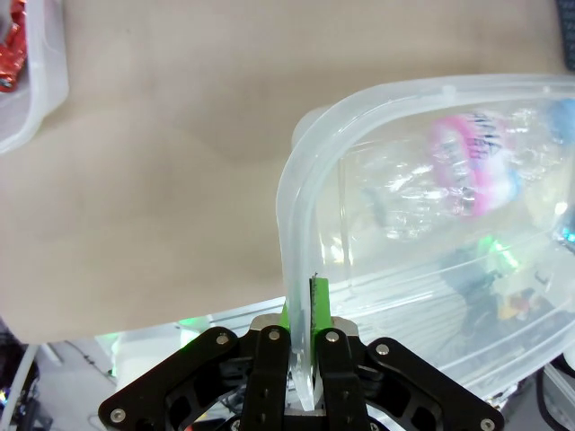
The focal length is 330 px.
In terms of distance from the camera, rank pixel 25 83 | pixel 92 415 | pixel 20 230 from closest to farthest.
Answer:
pixel 25 83 < pixel 20 230 < pixel 92 415

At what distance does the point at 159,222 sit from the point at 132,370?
288 mm

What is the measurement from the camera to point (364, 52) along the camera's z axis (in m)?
0.30

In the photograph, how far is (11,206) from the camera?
0.912 feet

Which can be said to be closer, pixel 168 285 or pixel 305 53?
pixel 305 53

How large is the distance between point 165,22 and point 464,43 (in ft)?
1.08

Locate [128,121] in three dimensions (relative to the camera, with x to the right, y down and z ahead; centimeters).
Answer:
(-15.3, -9.5, 27.8)

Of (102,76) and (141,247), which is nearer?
(102,76)

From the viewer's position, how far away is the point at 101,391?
1.59m

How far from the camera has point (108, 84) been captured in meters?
0.26

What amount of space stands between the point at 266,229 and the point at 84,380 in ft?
6.32

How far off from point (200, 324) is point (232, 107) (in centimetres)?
41.3

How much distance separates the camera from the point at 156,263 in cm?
34.9

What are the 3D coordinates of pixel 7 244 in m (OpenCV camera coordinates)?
(-0.346, 0.030, 0.294)

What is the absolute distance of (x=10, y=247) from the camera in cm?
29.6

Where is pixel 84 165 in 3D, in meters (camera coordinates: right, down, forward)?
(-0.207, -0.056, 0.285)

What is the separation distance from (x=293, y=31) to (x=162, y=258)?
0.905ft

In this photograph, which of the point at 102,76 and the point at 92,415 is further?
the point at 92,415

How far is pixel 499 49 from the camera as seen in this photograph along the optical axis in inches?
12.54

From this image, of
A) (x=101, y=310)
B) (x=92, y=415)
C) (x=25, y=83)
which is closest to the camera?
(x=25, y=83)

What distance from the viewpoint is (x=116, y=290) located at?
353 mm

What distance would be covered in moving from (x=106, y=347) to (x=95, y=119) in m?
0.47

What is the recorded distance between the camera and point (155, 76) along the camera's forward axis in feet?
0.88
